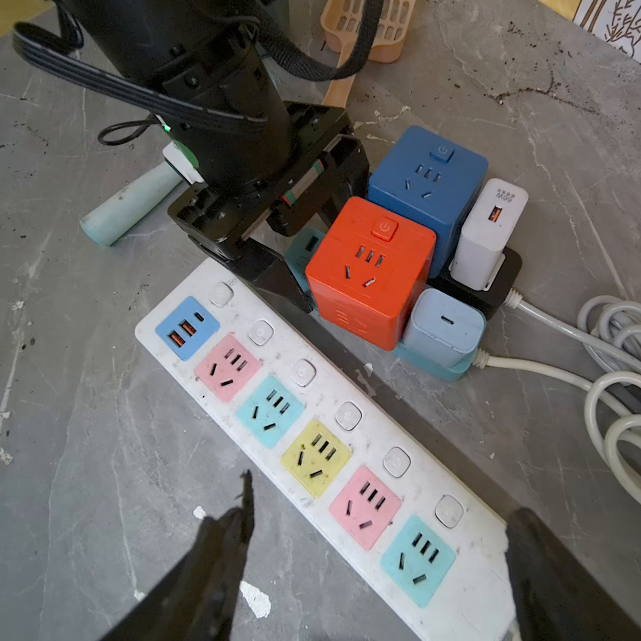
<question>If I nudge the white power strip horizontally to decrease its separation from the gripper, does it move right or left?</question>
<answer>Right</answer>
<question>Suppose the gripper picks items starting from the bottom of the frame and working up. Which of the white power strip or the orange cube socket does it pick second?</question>
<answer>The orange cube socket</answer>
